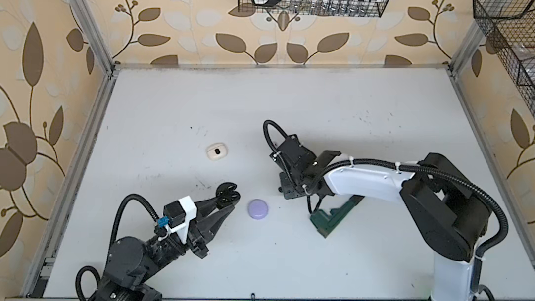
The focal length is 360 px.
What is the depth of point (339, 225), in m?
0.886
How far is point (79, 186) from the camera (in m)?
0.969
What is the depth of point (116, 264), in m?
0.567
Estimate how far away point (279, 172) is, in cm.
76.7
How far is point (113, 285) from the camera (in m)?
0.556
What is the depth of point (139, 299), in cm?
60.4
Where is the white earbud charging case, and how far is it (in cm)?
(215, 152), 99.1 cm
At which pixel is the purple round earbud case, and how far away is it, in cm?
(258, 209), 90.1 cm
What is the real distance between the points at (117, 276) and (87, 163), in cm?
53.2
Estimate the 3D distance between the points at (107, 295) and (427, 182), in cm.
55.1
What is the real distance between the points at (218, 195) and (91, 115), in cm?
67.7
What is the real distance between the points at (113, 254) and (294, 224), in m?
0.450
